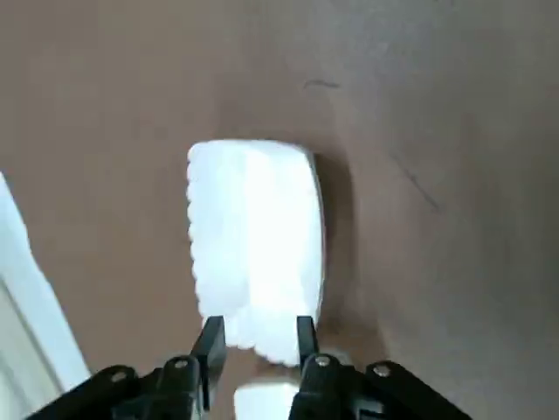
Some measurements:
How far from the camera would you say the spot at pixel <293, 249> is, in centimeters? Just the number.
17.7
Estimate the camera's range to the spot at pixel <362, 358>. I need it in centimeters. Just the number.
23.4
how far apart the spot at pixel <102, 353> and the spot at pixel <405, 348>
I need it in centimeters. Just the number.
34.1
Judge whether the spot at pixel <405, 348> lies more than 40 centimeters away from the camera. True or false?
False.
